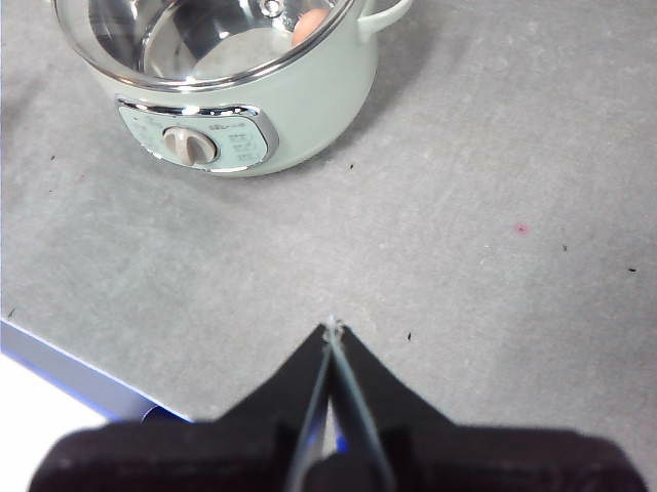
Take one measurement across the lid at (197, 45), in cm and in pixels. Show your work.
Actual size ≈ 18.1 cm
Edge pixels: (73, 45), (314, 45)
Apparent size = 314 - 73 = 241 px
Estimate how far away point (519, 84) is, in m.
0.444
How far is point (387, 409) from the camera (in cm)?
8.4
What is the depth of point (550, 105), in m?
0.433
